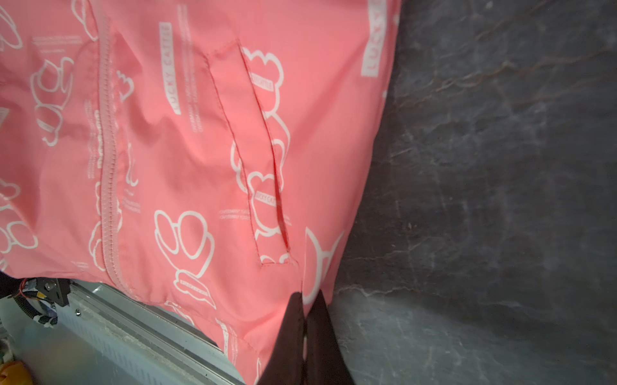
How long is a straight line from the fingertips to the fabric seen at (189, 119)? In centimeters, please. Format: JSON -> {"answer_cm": 10.7}
